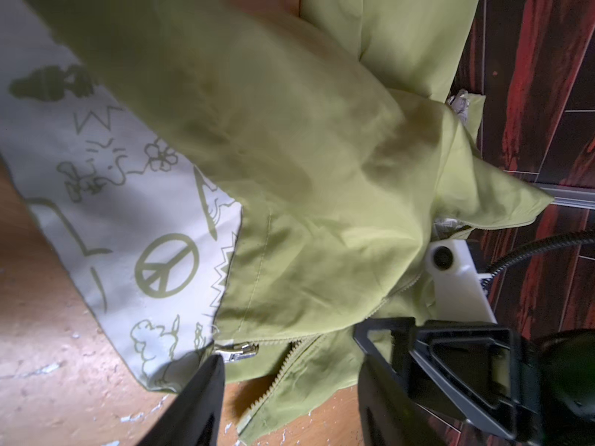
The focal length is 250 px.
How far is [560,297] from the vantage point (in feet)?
1.910

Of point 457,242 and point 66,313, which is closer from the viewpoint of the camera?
point 66,313

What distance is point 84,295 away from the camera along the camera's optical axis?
10.0 cm

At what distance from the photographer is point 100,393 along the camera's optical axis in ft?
0.367

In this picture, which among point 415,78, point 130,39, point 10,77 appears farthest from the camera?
point 415,78

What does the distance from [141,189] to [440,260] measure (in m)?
0.234

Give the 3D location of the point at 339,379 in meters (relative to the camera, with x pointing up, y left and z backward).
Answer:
(-0.135, -0.038, -0.230)

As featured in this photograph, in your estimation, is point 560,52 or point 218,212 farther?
point 560,52

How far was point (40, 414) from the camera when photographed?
0.096 meters

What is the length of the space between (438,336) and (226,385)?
0.545ft

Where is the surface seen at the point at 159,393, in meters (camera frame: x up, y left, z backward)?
(-0.089, 0.077, -0.135)

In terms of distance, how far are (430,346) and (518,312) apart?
0.621 metres

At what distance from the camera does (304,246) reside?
16.3cm

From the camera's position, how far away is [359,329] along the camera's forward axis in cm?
21.0

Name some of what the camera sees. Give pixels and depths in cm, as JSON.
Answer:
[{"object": "silver zipper slider", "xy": [237, 351], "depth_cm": 16.3}]

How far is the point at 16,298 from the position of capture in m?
0.085

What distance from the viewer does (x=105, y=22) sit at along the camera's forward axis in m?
0.089

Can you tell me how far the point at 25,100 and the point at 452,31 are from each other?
261mm
